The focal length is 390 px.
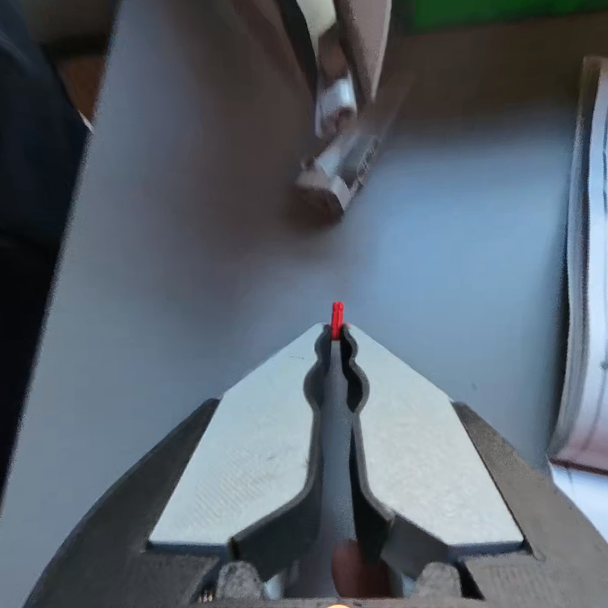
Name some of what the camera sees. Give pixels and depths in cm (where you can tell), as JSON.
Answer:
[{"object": "red pin", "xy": [337, 316]}, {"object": "grey table", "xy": [195, 253], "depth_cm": 19.0}]

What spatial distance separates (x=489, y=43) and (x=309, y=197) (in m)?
0.125

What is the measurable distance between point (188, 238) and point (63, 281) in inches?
2.40

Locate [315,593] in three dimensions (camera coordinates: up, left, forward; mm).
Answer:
(-105, -4, 125)

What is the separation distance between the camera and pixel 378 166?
193 mm

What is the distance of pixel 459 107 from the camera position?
0.653 ft

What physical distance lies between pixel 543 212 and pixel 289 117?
0.130m

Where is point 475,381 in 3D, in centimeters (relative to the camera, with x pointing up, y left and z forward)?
(-3.2, -6.9, 14.7)

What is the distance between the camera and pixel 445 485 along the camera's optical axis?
67mm

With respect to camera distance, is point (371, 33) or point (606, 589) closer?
point (606, 589)

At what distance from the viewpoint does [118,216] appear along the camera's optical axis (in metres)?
0.204

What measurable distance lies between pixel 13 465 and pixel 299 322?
13.2 centimetres

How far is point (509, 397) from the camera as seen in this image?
14.2 cm

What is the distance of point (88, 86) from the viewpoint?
1.747 ft

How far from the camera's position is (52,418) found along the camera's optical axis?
0.168 m

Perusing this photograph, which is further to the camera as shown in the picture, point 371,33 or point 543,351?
point 543,351

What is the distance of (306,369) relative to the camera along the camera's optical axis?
105mm
